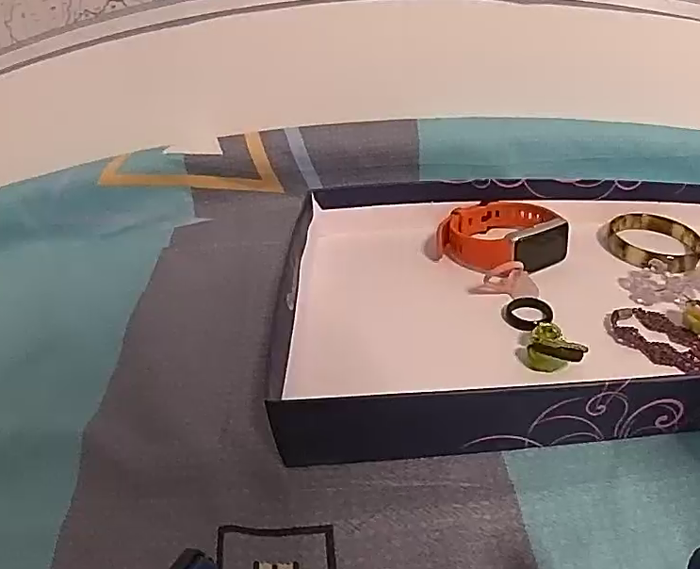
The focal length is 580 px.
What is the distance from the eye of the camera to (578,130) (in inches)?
15.77

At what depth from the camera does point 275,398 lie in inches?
7.55

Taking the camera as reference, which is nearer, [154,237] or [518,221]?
[518,221]

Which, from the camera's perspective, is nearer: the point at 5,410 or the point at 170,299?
the point at 5,410

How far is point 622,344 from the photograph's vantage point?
0.785 ft

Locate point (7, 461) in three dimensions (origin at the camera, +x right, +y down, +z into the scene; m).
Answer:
(-0.154, 0.068, 0.214)

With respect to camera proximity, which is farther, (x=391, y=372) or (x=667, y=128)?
(x=667, y=128)

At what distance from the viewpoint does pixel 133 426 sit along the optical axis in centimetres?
22.5

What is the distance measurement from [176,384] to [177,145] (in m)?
0.233

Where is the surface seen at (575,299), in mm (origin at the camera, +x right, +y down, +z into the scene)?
(110, 5, 271)

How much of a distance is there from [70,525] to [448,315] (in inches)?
7.40

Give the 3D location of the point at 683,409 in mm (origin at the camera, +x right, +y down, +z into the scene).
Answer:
(122, 43, 184)

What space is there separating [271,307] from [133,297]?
0.090 m

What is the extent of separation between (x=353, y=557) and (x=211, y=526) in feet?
0.167

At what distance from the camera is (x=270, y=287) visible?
306mm

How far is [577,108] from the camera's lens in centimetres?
40.5

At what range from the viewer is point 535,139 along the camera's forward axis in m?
0.401

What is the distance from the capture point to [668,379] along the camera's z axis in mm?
176

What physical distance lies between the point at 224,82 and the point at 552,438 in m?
0.337

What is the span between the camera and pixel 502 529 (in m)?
0.168

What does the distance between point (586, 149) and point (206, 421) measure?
0.329 m

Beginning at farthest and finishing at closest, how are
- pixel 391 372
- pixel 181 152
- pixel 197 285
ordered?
1. pixel 181 152
2. pixel 197 285
3. pixel 391 372

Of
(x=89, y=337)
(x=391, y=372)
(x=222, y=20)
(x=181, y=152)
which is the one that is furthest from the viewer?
(x=181, y=152)
